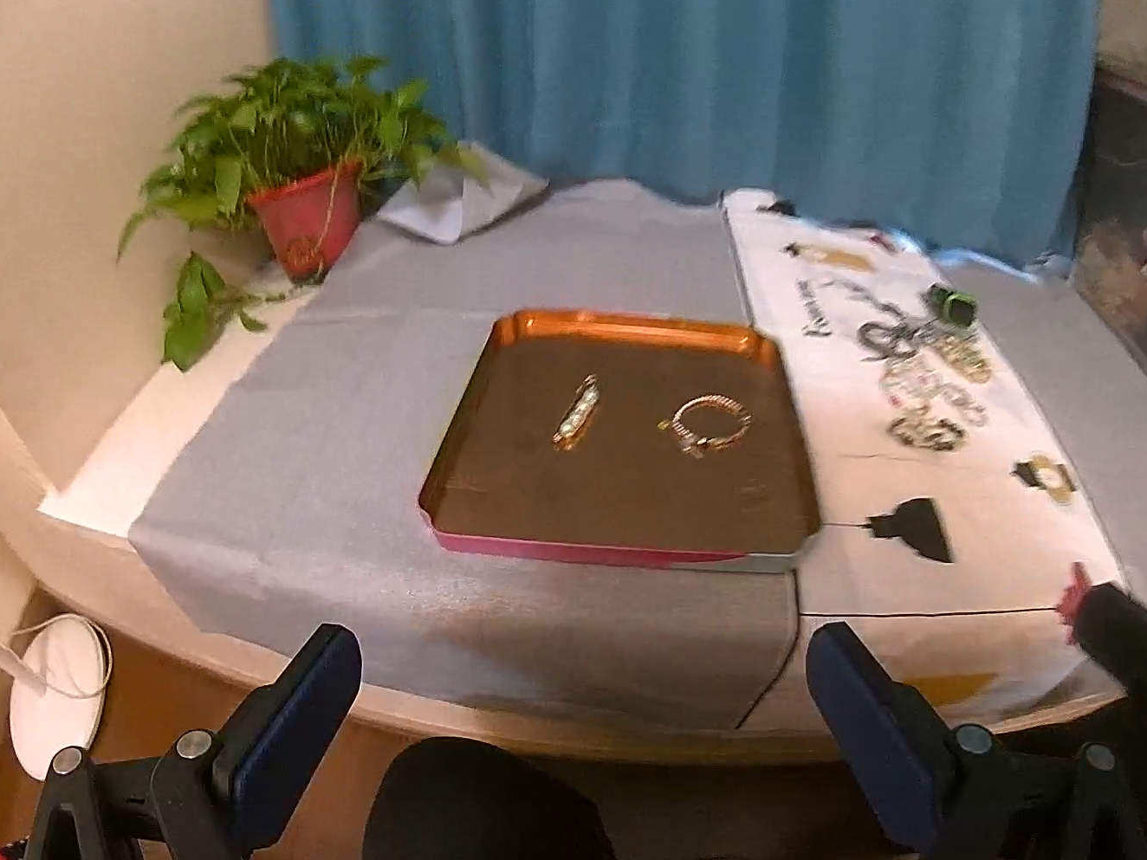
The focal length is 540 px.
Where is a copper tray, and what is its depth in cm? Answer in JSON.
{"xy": [628, 498], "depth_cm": 34.1}
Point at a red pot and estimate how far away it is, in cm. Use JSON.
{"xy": [310, 216], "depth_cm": 51.8}
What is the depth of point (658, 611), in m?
0.28
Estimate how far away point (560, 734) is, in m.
0.59
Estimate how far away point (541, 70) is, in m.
0.57
